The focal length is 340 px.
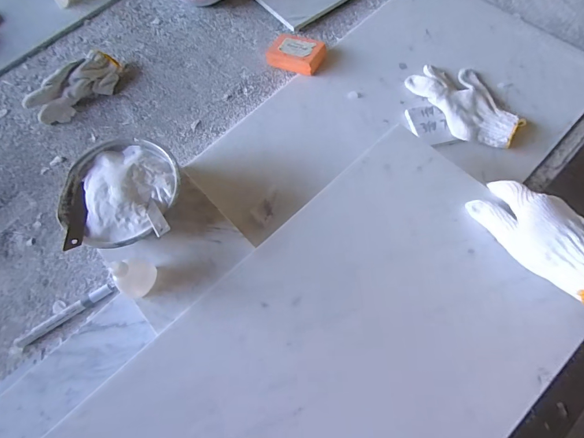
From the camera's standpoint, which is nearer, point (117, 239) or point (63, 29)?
point (117, 239)

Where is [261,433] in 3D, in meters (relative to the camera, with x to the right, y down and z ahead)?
(-0.031, 0.212, 0.340)

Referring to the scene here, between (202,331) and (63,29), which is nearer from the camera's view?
(202,331)

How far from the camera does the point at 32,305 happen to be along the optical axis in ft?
1.553

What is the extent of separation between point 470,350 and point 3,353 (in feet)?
1.965

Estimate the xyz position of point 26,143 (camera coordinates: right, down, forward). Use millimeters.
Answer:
(-467, -132, 567)

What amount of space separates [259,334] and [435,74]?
509 mm

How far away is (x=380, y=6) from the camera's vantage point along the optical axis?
681 millimetres

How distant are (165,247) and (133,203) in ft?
0.220

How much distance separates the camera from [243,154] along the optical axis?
1.763 feet

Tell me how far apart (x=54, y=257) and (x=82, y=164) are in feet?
0.604

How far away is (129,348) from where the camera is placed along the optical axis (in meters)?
0.452

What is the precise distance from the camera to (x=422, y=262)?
407 millimetres

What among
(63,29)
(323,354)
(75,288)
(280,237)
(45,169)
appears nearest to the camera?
(323,354)

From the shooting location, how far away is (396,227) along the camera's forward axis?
415 millimetres

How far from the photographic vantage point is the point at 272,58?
60.6cm

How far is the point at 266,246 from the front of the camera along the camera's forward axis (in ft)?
1.357

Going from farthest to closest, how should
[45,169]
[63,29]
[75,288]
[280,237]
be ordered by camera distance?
1. [63,29]
2. [45,169]
3. [75,288]
4. [280,237]

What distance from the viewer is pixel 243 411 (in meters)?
0.346

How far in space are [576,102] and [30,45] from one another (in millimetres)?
1013

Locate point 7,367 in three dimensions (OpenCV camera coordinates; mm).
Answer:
(-392, 204, 447)

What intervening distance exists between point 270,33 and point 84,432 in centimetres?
69.0
